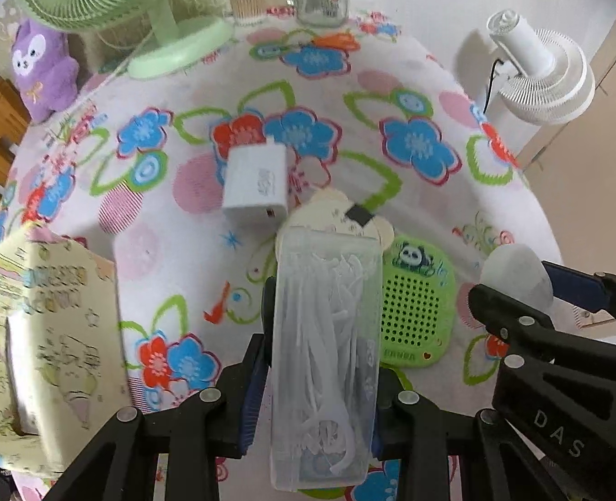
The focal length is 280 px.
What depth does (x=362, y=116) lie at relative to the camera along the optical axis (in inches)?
9.87

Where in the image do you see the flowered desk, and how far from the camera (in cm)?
(394, 65), 28.9 cm

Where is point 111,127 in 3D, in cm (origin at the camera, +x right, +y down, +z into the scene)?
(-24.0, -15.7, 26.1)

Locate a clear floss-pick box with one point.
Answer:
[326, 363]

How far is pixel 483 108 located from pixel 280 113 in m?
0.580

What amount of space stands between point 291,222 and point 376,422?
0.151 metres

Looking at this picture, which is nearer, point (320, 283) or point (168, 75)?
point (320, 283)

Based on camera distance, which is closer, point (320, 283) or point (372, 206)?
point (320, 283)

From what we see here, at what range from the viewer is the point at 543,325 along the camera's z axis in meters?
0.078

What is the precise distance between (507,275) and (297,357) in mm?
113

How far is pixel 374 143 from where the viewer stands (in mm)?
238

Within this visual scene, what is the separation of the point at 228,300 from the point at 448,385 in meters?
0.170

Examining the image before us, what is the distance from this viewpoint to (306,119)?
0.249 meters

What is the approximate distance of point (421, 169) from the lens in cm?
22.9

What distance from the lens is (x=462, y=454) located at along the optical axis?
0.186 ft

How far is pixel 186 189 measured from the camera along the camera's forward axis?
0.728 ft

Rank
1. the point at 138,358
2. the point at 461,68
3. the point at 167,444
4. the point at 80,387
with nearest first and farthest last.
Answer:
the point at 167,444
the point at 80,387
the point at 138,358
the point at 461,68

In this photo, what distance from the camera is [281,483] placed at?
0.205 ft

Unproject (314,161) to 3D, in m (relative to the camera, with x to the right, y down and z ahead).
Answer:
(0.006, -0.076, 0.230)
